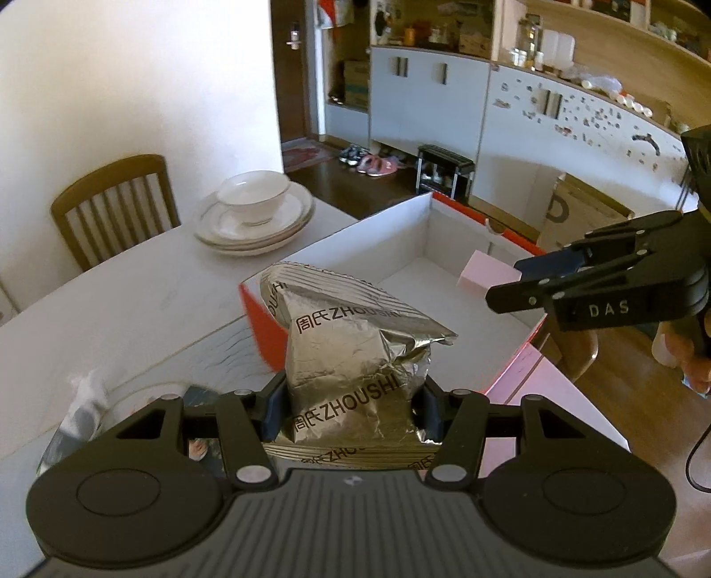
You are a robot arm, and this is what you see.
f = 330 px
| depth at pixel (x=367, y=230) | 38 cm |
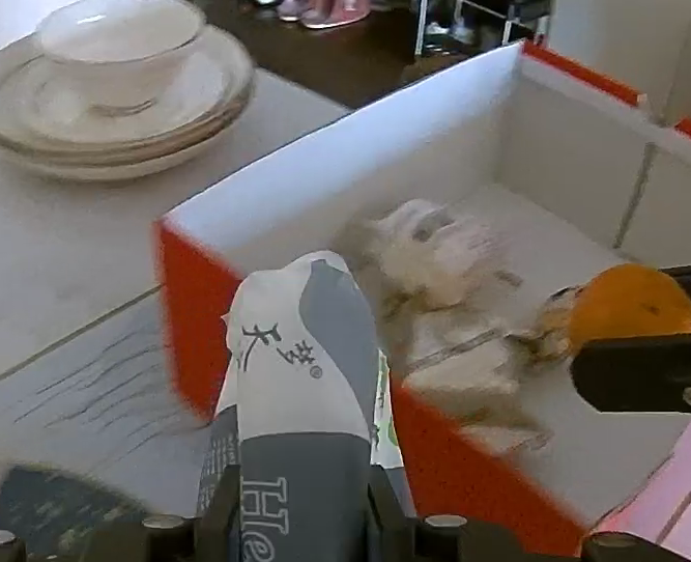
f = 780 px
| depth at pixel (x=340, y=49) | 235 cm |
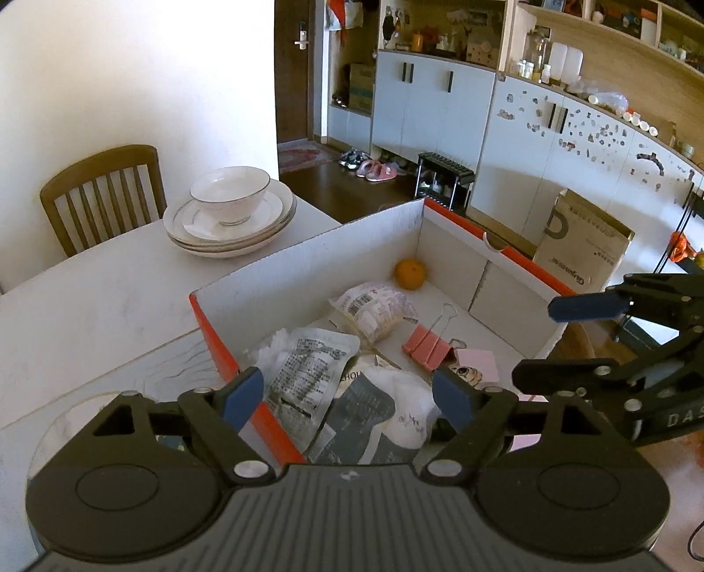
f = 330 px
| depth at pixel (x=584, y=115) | 112 cm |
